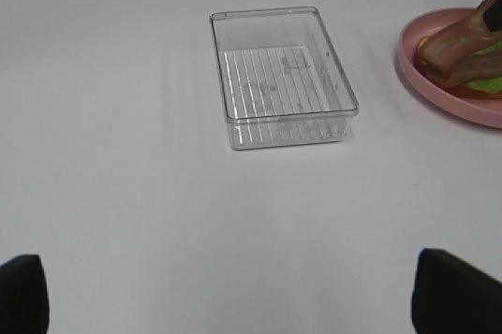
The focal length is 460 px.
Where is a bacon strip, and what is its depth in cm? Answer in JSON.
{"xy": [468, 36], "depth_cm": 49.5}
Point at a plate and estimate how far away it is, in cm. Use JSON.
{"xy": [501, 113], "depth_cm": 48.1}
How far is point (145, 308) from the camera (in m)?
0.371
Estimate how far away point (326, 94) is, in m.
0.540
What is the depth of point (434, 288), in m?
0.111
